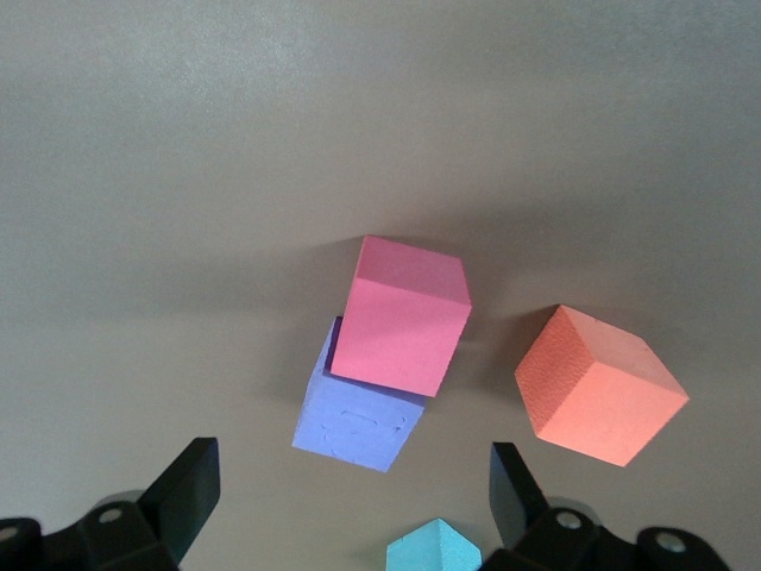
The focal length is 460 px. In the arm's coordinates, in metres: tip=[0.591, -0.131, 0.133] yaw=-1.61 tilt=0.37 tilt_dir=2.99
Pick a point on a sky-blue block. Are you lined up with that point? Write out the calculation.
Sky-blue block: at (433, 545)
Where the gripper would land: (370, 341)
Gap right in the image ≈ 0.042 m
Gap up in the image ≈ -0.229 m
Image right, in the arm's axes = (cos(yaw), sin(yaw)) = (cos(-1.61), sin(-1.61)) = (-0.039, -0.999)
Image up, in the arm's axes = (-sin(yaw), cos(yaw)) = (0.999, -0.039)
Move = gap right × image right + gap up × image up = 0.042 × (-0.039, -0.999) + (-0.229) × (0.999, -0.039) = (-0.230, -0.033) m
Target = tip + move = (0.591, -0.131) + (-0.230, -0.033) = (0.361, -0.164) m
Length of the move = √((-0.230)² + (-0.033)²) = 0.232 m
Lined up (within 0.02 m)? 0.232 ≥ 0.02, so no
